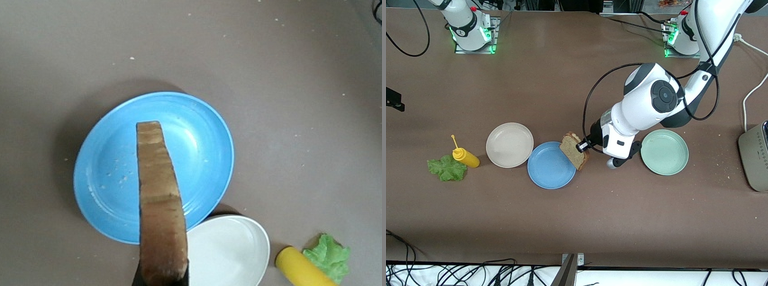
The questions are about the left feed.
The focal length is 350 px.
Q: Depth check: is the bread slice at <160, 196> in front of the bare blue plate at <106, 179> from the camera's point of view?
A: yes
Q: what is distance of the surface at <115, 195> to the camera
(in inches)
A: 16.5 in
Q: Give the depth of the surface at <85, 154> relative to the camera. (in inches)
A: 14.6 in
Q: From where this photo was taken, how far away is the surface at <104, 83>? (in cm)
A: 37.4 cm
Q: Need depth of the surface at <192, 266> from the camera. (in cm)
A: 51.8 cm
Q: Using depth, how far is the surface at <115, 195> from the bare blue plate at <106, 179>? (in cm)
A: 2.6 cm
